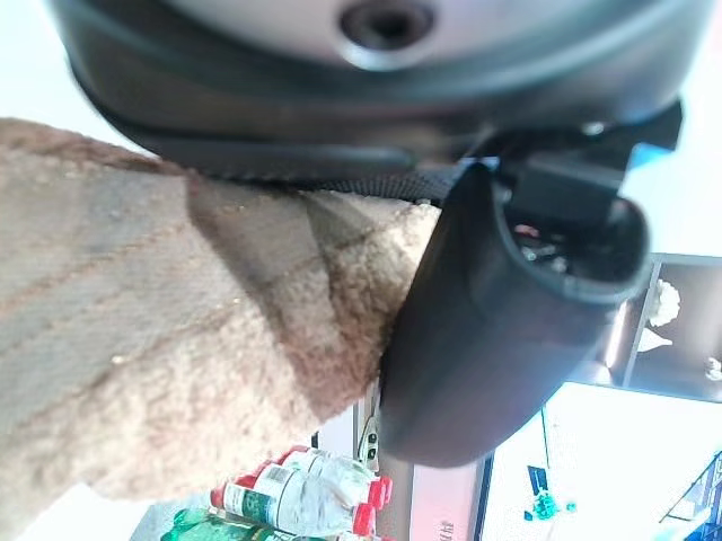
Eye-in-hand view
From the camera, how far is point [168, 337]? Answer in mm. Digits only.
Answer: 72
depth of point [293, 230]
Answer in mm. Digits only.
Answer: 89
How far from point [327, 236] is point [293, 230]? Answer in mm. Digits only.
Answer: 9
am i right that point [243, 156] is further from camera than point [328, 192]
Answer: no
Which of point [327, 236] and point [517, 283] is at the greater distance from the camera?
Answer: point [327, 236]
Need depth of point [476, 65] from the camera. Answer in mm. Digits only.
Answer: 50
